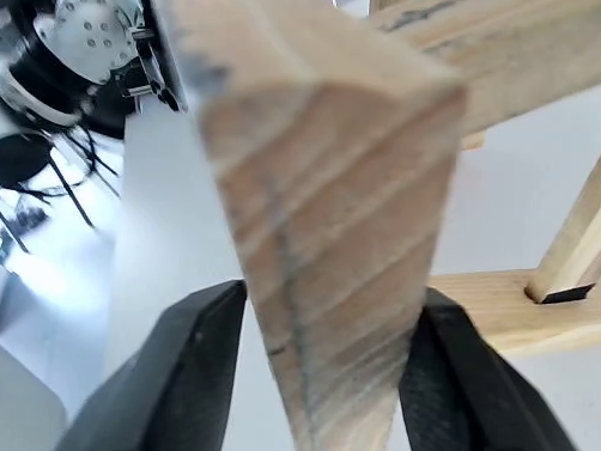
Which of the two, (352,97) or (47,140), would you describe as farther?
(47,140)

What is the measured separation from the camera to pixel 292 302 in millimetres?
65

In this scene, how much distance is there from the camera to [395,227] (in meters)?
0.06

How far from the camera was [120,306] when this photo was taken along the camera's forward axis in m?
0.36

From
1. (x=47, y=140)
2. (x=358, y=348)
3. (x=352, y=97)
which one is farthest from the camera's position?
(x=47, y=140)

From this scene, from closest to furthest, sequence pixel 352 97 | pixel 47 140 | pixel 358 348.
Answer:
pixel 352 97, pixel 358 348, pixel 47 140

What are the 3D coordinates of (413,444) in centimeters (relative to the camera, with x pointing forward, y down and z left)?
(7.2, 4.6, -2.4)

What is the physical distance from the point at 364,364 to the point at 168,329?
0.04 metres

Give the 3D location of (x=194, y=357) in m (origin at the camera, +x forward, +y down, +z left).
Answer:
(0.065, 0.024, 0.019)

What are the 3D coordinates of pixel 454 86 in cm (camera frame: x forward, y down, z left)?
(4.8, -1.8, -2.0)

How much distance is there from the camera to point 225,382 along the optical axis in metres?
0.08

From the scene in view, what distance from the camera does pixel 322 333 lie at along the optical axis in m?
0.07

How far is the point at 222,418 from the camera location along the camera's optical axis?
76 mm

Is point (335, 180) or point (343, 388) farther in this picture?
point (343, 388)

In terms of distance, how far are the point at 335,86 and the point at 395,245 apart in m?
0.03

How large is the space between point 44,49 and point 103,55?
0.138 feet

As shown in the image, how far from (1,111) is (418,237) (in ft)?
1.25

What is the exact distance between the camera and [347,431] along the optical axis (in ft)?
0.31

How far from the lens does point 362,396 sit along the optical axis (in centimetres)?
8.5

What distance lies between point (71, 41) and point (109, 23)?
0.107 feet

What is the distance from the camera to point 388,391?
0.09 m

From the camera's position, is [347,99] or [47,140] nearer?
[347,99]
